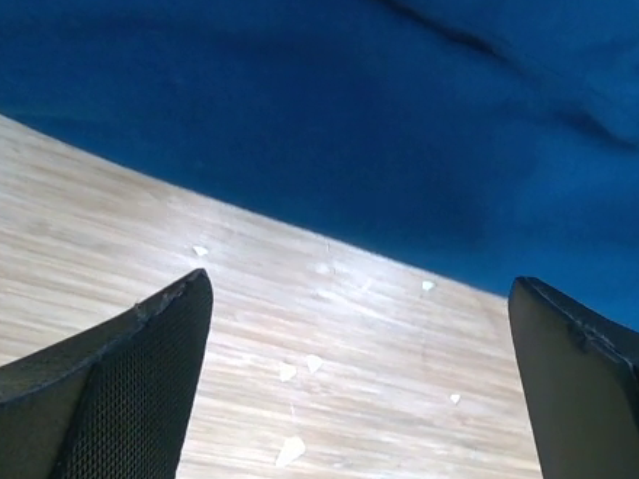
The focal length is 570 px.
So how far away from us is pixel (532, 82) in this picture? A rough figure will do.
17 centimeters.
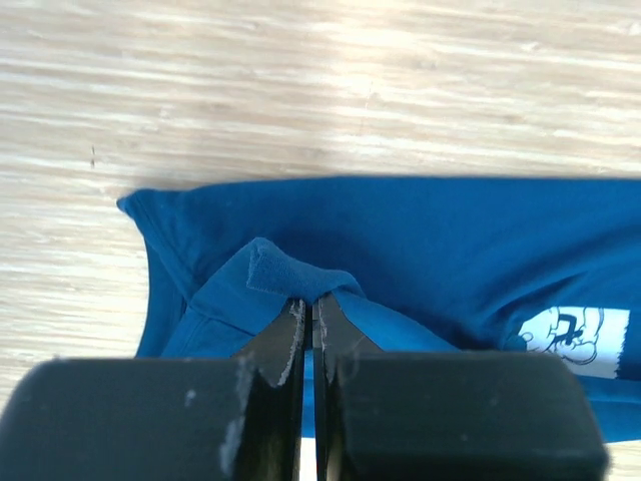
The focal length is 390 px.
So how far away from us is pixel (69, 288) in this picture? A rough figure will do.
28 centimeters.
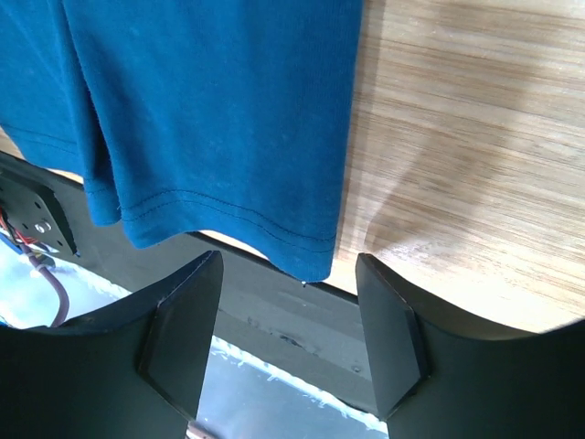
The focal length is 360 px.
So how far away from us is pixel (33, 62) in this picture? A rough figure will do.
17 centimeters.
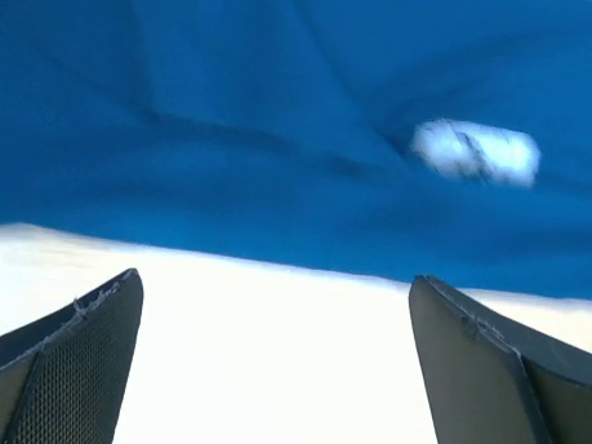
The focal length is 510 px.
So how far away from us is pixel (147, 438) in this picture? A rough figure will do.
31 centimeters.
